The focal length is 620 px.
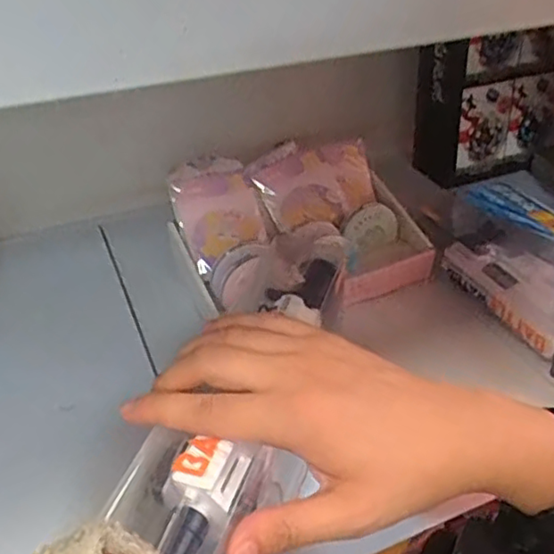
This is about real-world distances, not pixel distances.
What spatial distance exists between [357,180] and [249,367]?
41.1 centimetres

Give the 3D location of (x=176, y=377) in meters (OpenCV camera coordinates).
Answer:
(-0.054, 0.054, 0.335)

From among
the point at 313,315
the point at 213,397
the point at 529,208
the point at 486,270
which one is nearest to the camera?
the point at 213,397

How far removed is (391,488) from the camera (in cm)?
30.1

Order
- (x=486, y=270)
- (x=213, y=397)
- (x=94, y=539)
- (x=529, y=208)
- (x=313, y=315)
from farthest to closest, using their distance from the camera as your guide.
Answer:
1. (x=529, y=208)
2. (x=486, y=270)
3. (x=313, y=315)
4. (x=213, y=397)
5. (x=94, y=539)

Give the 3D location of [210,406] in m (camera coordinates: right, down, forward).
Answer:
(-0.034, 0.065, 0.313)

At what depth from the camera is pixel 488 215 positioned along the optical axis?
0.661 metres

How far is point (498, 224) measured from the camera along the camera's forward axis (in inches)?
25.91

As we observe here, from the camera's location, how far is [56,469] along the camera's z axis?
2.301ft

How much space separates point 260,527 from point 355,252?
0.379 meters

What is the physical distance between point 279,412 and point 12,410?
1.601 feet

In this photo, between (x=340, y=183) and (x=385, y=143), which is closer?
(x=340, y=183)

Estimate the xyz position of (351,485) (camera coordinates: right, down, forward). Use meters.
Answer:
(0.036, 0.100, 0.299)

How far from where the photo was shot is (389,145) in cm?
89.0

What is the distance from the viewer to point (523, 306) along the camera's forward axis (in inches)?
21.76

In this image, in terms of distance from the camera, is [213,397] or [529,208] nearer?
[213,397]

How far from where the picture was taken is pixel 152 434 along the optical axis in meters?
0.330

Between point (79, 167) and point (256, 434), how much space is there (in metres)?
0.591

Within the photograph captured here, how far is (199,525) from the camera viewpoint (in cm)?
30.0

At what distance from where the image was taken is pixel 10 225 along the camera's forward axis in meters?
0.800

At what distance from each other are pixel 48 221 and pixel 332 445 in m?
0.626

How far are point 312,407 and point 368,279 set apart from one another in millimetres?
327

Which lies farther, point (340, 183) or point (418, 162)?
point (418, 162)
